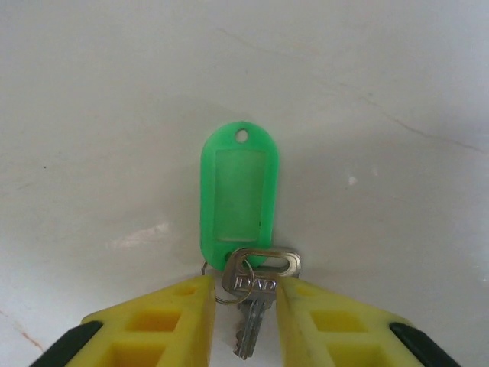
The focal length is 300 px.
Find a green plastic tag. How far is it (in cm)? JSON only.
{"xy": [240, 154], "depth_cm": 8.3}
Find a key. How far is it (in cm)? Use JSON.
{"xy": [237, 278], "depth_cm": 9.7}
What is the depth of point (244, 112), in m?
0.080
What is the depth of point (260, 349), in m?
0.114
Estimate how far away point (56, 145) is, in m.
0.085
